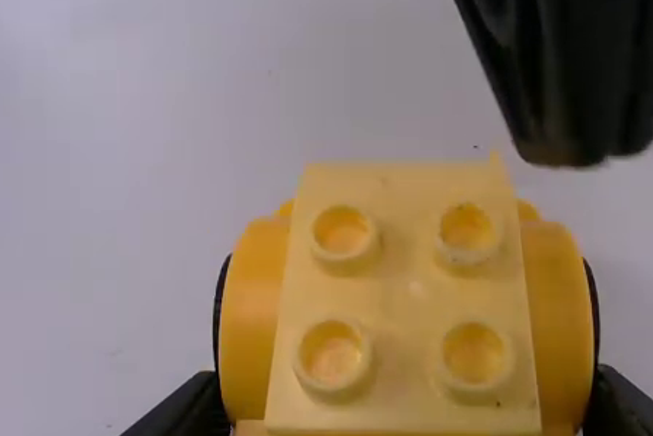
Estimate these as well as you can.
(1) In the end effector frame, what up/down move lines me up with the block located at (404,340)? (in inches)
Solution: From the hand camera's perspective, the block located at (404,340) is offset from the gripper centerline by 1.1 inches up.
